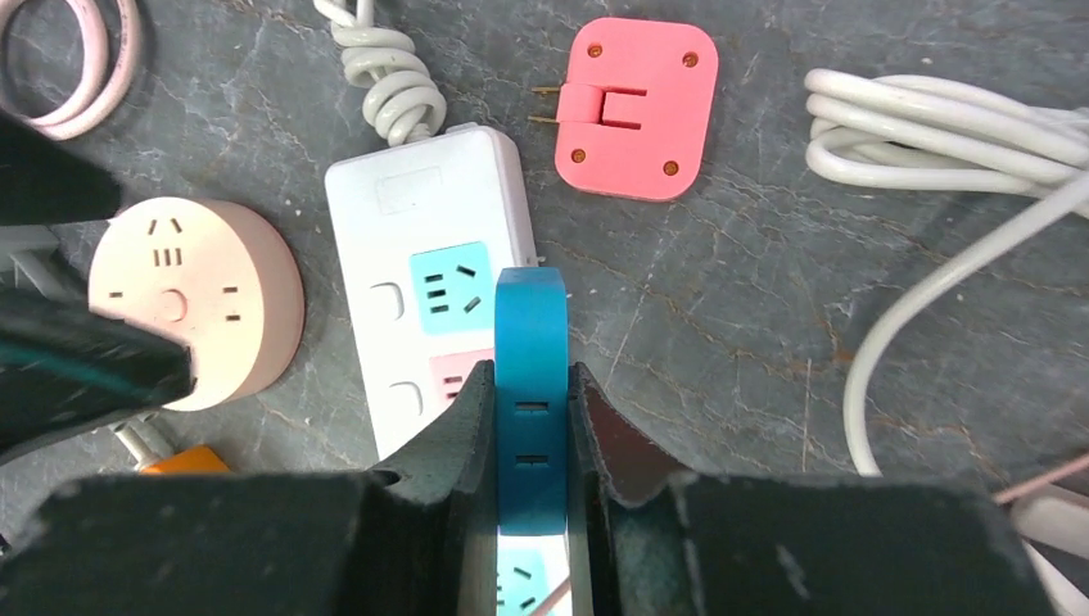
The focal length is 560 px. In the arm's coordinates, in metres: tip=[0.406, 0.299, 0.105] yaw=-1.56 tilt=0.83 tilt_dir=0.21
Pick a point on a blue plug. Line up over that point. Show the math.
Blue plug: at (531, 320)
Going straight down, the gripper lands at: (584, 332)
Offset right in the picture ≈ 0.004 m
Offset up in the picture ≈ 0.016 m
Picture right, in the arm's axes = (cos(yaw), sin(yaw)) = (cos(-1.56), sin(-1.56)) = (0.011, -1.000)
Picture up, in the arm's axes = (-sin(yaw), cos(yaw)) = (1.000, 0.011)
Move = offset right * picture right + offset up * picture up = 0.004 * (0.011, -1.000) + 0.016 * (1.000, 0.011) = (0.016, -0.004) m
Goal = tip + move = (0.406, 0.299) + (0.016, -0.004) = (0.422, 0.295) m
Distance to move = sqrt(0.016^2 + (-0.004)^2) = 0.016 m
Lined up before moving (within 0.02 m)? 0.016 < 0.02, so yes
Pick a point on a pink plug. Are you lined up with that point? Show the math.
Pink plug: at (636, 109)
Going straight down, the gripper lands at: (584, 332)
Offset right in the picture ≈ 0.022 m
Offset up in the picture ≈ 0.088 m
Picture right, in the arm's axes = (cos(yaw), sin(yaw)) = (cos(-1.56), sin(-1.56)) = (0.011, -1.000)
Picture up, in the arm's axes = (-sin(yaw), cos(yaw)) = (1.000, 0.011)
Move = offset right * picture right + offset up * picture up = 0.022 * (0.011, -1.000) + 0.088 * (1.000, 0.011) = (0.088, -0.021) m
Goal = tip + move = (0.406, 0.299) + (0.088, -0.021) = (0.494, 0.278) m
Distance to move = sqrt(0.088^2 + (-0.021)^2) = 0.090 m
Lined up (within 0.02 m)? 0.090 >= 0.02, so no
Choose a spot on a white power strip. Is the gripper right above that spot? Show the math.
White power strip: at (424, 194)
Going straight down, the gripper lands at: (584, 332)
Offset right in the picture ≈ -0.060 m
Offset up in the picture ≈ 0.057 m
Picture right, in the arm's axes = (cos(yaw), sin(yaw)) = (cos(-1.56), sin(-1.56)) = (0.011, -1.000)
Picture up, in the arm's axes = (-sin(yaw), cos(yaw)) = (1.000, 0.011)
Move = offset right * picture right + offset up * picture up = -0.060 * (0.011, -1.000) + 0.057 * (1.000, 0.011) = (0.056, 0.061) m
Goal = tip + move = (0.406, 0.299) + (0.056, 0.061) = (0.462, 0.360) m
Distance to move = sqrt(0.056^2 + 0.061^2) = 0.083 m
Lined up (within 0.02 m)? 0.083 >= 0.02, so no
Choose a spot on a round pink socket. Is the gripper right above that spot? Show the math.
Round pink socket: at (193, 302)
Going straight down, the gripper lands at: (584, 332)
Offset right in the picture ≈ -0.178 m
Offset up in the picture ≈ 0.012 m
Picture right, in the arm's axes = (cos(yaw), sin(yaw)) = (cos(-1.56), sin(-1.56)) = (0.011, -1.000)
Picture up, in the arm's axes = (-sin(yaw), cos(yaw)) = (1.000, 0.011)
Move = offset right * picture right + offset up * picture up = -0.178 * (0.011, -1.000) + 0.012 * (1.000, 0.011) = (0.010, 0.178) m
Goal = tip + move = (0.406, 0.299) + (0.010, 0.178) = (0.416, 0.477) m
Distance to move = sqrt(0.010^2 + 0.178^2) = 0.178 m
Lined up (within 0.02 m)? 0.178 >= 0.02, so no
